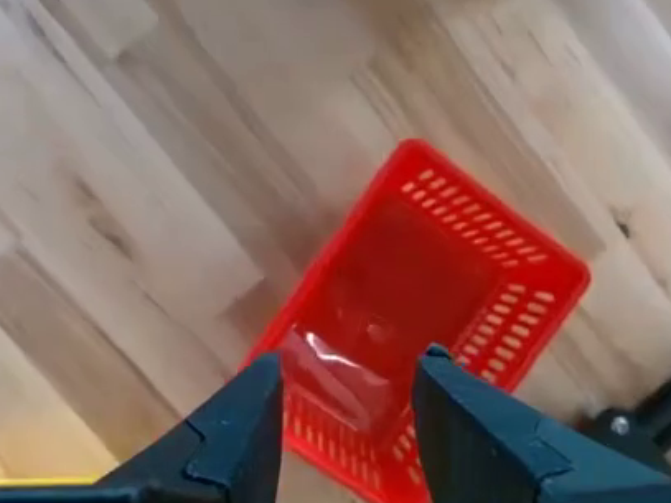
Question: What distance lies between the red basket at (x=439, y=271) and the tips of the gripper? A rough figure will do.
Answer: ~0.21 metres.

